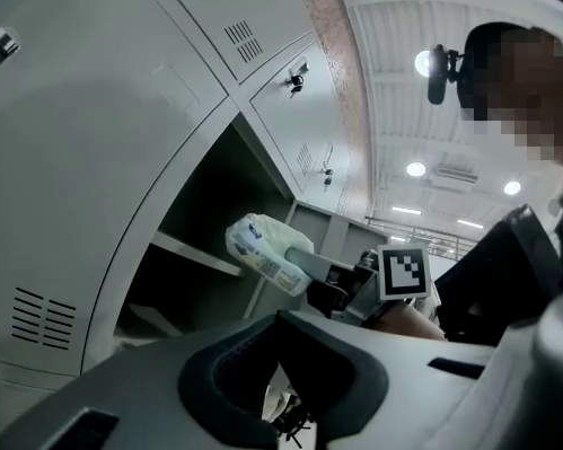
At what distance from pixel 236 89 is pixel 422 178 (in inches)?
223.01

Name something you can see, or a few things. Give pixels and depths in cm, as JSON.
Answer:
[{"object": "packet", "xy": [267, 249], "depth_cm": 23.9}, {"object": "open locker", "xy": [196, 271], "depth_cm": 45.1}]

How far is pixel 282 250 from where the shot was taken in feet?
0.845

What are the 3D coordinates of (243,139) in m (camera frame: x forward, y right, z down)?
(0.278, -0.066, -0.151)

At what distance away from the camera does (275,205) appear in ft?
1.445

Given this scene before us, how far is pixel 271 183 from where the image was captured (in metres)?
0.384

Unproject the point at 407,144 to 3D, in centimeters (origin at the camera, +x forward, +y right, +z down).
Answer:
(351.6, 315.6, -203.2)

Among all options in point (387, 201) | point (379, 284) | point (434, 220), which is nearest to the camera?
point (379, 284)

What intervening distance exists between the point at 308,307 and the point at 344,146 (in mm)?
691

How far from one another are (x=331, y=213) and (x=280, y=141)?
203 millimetres

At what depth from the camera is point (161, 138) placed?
15.3 cm

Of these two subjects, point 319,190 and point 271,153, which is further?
point 319,190

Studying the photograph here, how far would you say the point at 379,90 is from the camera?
2622 mm

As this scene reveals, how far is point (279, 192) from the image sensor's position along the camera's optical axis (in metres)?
0.409

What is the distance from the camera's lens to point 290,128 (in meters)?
0.350

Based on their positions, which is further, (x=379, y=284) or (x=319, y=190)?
(x=319, y=190)

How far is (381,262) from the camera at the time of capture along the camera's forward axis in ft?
0.582

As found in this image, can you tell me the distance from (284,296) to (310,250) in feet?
0.519
